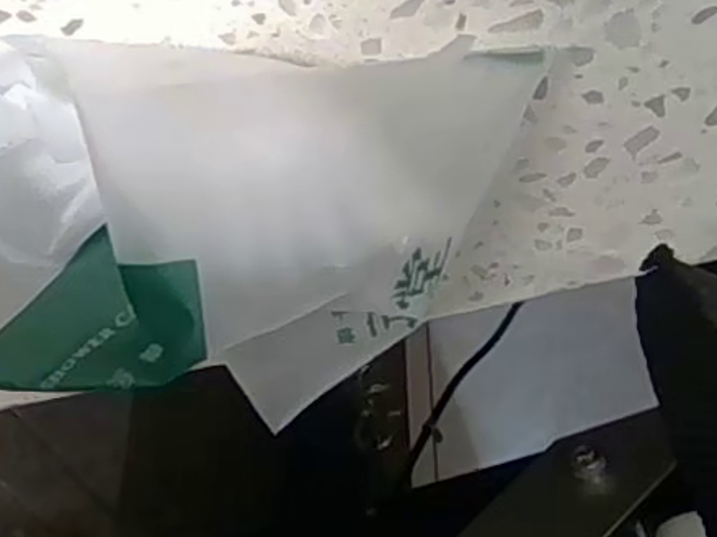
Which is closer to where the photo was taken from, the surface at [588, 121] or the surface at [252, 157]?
surface at [252, 157]
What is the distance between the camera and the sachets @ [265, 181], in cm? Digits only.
12.5
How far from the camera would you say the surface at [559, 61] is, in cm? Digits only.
14.1
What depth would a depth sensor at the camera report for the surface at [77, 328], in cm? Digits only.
12.9
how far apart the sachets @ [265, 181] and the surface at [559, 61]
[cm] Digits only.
4.2
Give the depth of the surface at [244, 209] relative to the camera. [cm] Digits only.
12.4
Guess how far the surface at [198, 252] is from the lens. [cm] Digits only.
12.2
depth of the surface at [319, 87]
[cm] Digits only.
13.2
